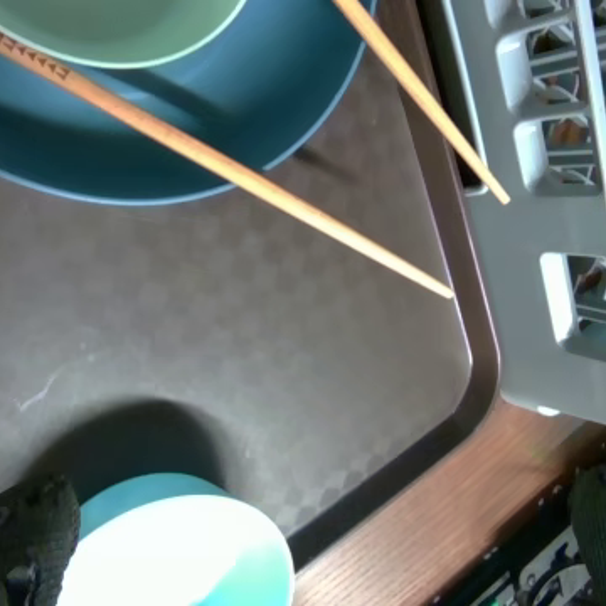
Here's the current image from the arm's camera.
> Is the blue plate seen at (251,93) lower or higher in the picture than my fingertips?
Higher.
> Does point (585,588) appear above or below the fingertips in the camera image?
Below.
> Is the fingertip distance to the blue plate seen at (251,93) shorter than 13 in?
Yes.
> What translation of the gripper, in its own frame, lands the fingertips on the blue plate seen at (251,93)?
1.2 in left; 2.0 in up; 7.1 in forward.
